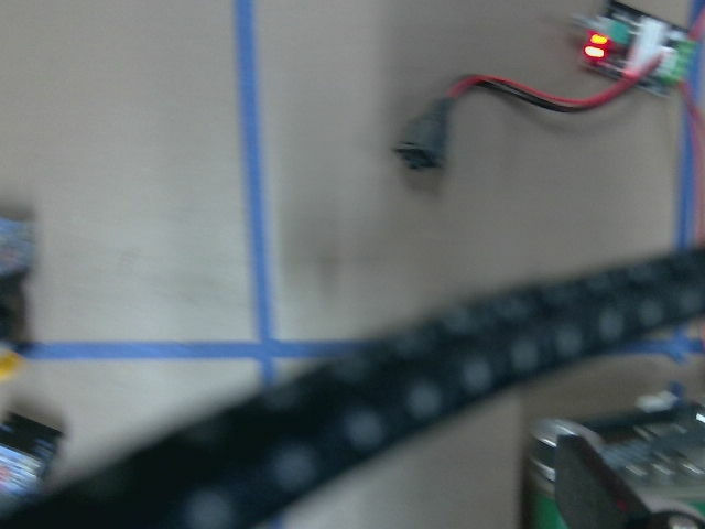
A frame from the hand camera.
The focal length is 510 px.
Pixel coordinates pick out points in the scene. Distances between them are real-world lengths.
- point (206, 35) to point (629, 127) dist: 23 cm
- depth to point (458, 294): 30 cm
- depth reading for point (415, 55): 27 cm
- distance from point (415, 55) to point (69, 40): 18 cm
- viewer distance to point (629, 127): 28 cm
- point (69, 40) depth from viewpoint: 26 cm
- point (206, 35) distance from viewpoint: 26 cm
- viewer distance to point (18, 271): 28 cm
